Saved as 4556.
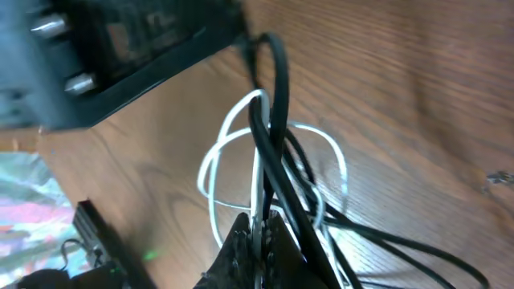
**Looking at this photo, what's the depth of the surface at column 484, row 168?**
8.3 in

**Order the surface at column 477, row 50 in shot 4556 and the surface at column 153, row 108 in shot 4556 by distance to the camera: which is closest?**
the surface at column 477, row 50 in shot 4556

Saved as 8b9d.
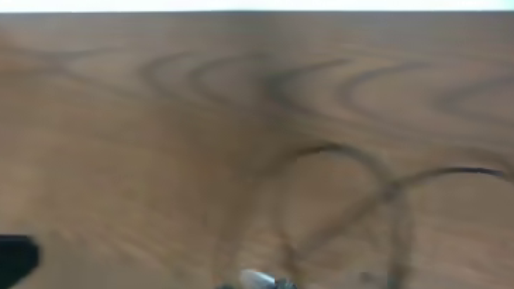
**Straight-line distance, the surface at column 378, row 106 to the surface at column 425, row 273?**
7.0 in

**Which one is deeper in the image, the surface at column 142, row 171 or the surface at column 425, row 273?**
the surface at column 142, row 171

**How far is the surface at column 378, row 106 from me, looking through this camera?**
19.3 in

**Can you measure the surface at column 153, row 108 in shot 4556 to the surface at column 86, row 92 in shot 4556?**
14.8 in

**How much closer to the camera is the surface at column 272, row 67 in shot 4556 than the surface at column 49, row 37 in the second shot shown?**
18.1 in

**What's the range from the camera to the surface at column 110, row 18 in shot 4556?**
3.7 in

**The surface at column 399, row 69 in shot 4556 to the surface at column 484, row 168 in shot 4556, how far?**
4.3 in

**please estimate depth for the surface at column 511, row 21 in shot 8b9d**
18.3 in

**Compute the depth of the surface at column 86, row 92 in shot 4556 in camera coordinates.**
3.9 in

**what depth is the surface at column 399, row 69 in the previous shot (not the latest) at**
9.7 in

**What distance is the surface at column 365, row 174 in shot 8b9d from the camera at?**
18.5 in

